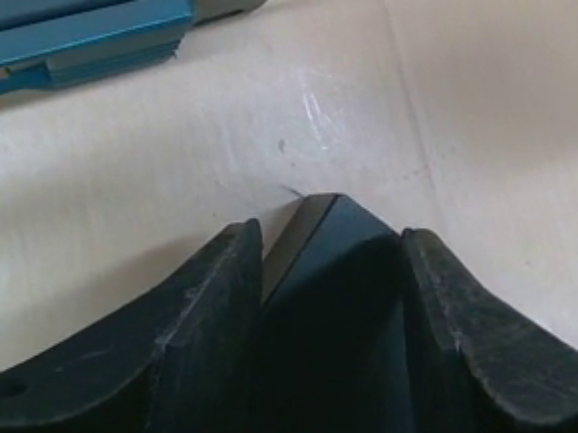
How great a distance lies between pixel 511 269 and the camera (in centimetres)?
18.5

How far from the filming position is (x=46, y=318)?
0.527ft

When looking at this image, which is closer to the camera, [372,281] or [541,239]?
[372,281]

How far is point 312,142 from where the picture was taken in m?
0.173

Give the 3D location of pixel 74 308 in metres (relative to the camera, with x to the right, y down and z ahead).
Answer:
(-0.043, 0.018, 0.162)

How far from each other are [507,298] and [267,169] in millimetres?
66

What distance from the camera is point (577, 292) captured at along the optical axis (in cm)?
19.0

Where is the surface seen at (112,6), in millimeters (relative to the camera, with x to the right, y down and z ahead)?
(-27, -33, 122)

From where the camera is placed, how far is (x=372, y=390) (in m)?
0.150

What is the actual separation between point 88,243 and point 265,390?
4.8 centimetres

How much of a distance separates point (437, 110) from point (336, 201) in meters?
0.043

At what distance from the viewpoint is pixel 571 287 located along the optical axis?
0.189 metres

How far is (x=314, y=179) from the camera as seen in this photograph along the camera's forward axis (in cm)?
17.3

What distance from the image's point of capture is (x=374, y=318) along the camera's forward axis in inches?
5.96

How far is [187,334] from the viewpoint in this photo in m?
0.095

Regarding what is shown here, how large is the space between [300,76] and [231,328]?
7.0 centimetres

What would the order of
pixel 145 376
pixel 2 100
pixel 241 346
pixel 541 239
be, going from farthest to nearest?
1. pixel 541 239
2. pixel 2 100
3. pixel 241 346
4. pixel 145 376

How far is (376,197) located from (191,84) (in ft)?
0.158

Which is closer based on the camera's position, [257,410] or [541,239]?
[257,410]

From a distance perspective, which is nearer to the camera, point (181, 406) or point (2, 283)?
point (181, 406)

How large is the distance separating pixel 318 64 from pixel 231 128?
25 millimetres

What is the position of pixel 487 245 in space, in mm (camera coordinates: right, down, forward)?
(48, 7, 183)

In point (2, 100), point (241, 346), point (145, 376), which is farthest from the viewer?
point (2, 100)
